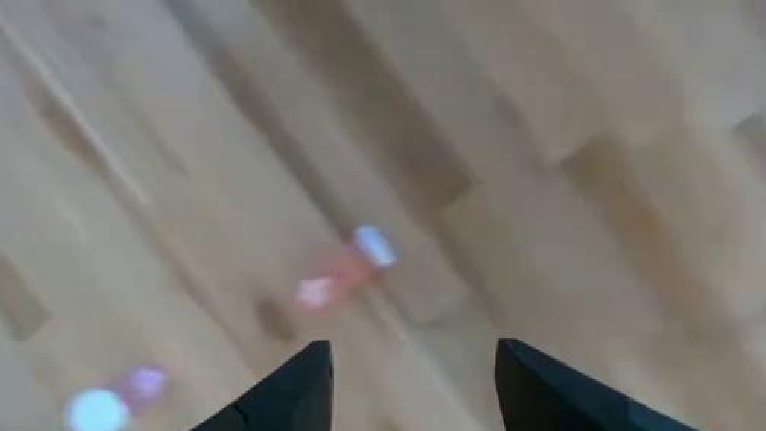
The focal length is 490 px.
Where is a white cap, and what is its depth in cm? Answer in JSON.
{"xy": [99, 413], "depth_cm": 32.7}
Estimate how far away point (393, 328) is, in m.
0.312
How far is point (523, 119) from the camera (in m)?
0.294
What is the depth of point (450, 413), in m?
0.317
